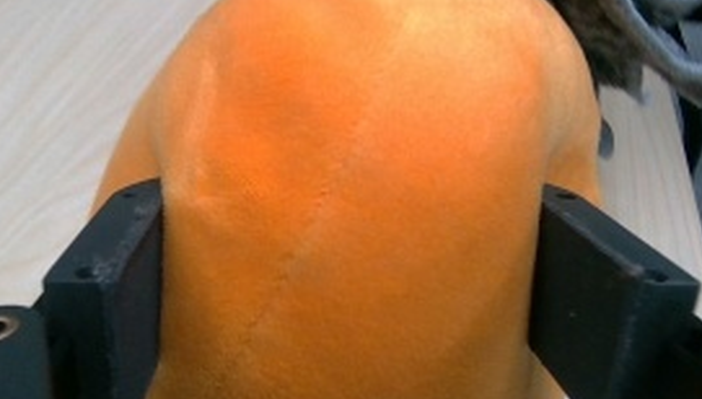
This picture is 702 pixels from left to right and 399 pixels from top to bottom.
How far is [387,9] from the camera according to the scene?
0.078 meters

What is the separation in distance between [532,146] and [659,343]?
2.9cm

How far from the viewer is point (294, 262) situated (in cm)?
7.3

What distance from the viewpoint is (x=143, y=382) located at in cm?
7.4

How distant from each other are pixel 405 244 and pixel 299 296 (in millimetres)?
15

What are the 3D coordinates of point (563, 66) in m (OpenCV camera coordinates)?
(0.034, -0.021, 0.093)

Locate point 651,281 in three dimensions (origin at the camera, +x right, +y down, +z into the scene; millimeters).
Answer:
(34, 9, 68)

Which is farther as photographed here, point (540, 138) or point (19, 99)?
point (19, 99)

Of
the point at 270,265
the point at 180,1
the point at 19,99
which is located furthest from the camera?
the point at 180,1

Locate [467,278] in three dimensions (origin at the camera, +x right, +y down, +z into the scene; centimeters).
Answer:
(1.5, 1.1, 7.8)

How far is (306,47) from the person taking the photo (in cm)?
7.6

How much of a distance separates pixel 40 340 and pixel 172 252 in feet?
0.078

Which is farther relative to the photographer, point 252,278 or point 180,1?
point 180,1

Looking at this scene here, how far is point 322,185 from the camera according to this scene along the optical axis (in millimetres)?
73

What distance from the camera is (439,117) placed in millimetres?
76

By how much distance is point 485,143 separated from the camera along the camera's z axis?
7.7 centimetres

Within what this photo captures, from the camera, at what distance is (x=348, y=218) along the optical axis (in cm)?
7.4

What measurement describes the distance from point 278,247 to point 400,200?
0.056ft

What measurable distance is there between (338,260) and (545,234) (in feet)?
0.109

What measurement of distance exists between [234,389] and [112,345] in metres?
0.018

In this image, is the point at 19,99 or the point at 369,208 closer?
the point at 369,208

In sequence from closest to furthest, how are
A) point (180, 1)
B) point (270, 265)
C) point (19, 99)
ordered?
point (270, 265)
point (19, 99)
point (180, 1)

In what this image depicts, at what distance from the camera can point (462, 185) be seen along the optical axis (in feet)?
0.249
